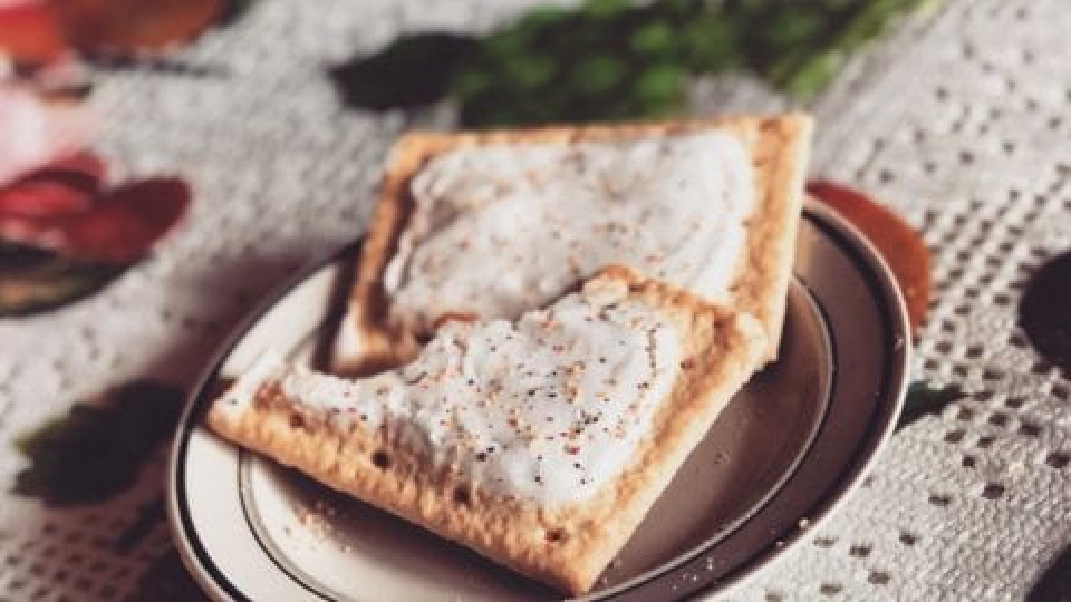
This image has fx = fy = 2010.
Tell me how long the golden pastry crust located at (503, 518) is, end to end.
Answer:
close to 10.4 centimetres
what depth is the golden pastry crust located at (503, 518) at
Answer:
37.9 centimetres from the camera.
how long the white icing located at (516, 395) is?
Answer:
8.4 centimetres end to end.
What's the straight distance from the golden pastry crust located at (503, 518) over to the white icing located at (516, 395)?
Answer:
Somewhere around 2.7 centimetres.
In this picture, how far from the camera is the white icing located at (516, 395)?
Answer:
39.3 centimetres from the camera.
